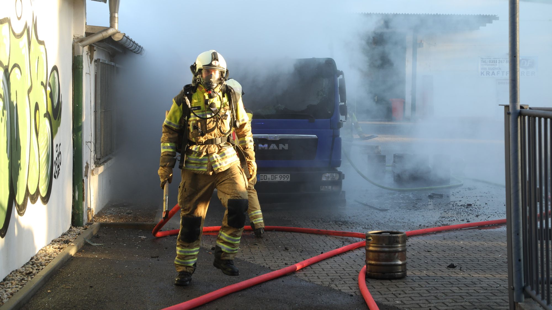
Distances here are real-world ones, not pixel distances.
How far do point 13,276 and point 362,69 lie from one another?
939 centimetres

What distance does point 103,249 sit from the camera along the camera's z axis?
5902mm

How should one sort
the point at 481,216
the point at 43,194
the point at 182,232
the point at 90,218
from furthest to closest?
the point at 481,216
the point at 90,218
the point at 43,194
the point at 182,232

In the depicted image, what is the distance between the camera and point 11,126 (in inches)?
171

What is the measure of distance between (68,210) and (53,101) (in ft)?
4.64

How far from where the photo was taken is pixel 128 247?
604cm

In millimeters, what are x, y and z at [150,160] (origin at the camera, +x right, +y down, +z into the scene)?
(-2708, 119, 11602)

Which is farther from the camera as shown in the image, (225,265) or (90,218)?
(90,218)

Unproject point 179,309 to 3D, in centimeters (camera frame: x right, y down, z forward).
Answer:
(-67, 108, 373)

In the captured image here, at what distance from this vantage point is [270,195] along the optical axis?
29.7 ft

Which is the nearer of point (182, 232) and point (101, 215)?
point (182, 232)

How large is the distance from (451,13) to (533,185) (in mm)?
17943

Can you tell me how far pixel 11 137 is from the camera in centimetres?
434

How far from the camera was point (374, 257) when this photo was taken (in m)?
4.74

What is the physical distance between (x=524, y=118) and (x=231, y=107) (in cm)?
234

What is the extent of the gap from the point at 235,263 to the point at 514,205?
9.02 feet

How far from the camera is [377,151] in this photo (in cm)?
1349

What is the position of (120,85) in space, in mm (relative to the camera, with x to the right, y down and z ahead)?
(-3137, -1411, 10836)

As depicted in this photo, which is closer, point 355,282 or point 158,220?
point 355,282

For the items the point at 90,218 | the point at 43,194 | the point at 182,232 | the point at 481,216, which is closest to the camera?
the point at 182,232

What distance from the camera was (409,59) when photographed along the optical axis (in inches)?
1051

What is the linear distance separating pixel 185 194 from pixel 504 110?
257 centimetres

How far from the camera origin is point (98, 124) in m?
7.95
